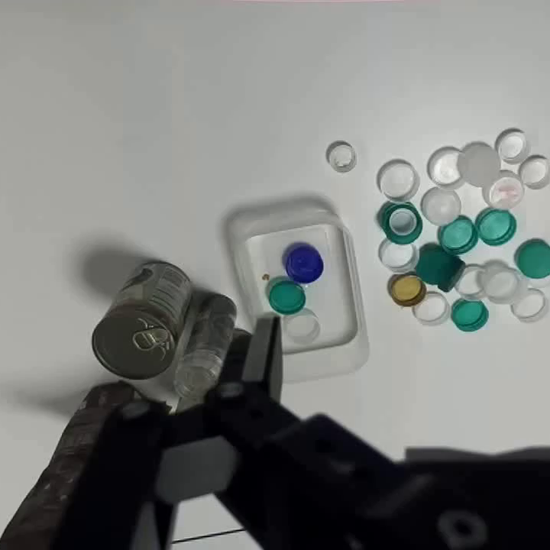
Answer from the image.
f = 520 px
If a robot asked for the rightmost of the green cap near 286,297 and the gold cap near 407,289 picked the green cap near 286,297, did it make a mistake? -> Yes.
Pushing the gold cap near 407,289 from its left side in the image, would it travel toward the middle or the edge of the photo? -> The edge.
